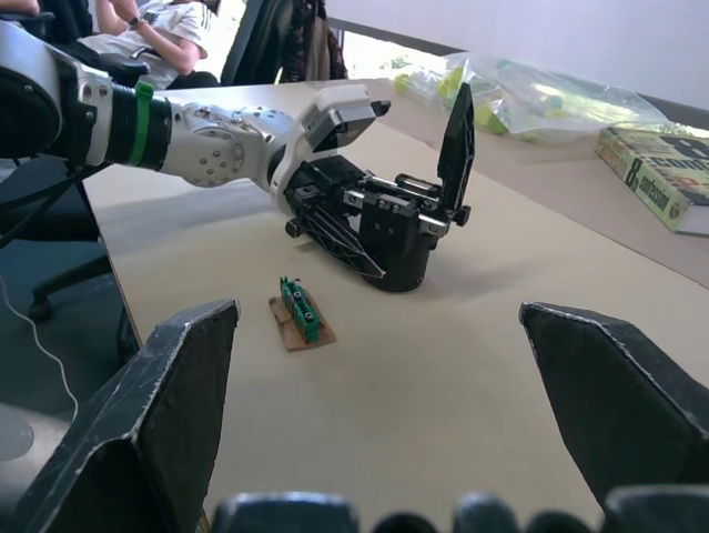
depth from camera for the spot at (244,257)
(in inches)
12.9 inches
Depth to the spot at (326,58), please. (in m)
1.022 metres
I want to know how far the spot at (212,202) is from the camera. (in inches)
15.4 inches
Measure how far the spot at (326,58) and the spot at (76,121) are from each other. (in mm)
851 millimetres
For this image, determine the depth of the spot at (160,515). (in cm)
6.2 centimetres
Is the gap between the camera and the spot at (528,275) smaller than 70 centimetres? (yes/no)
yes
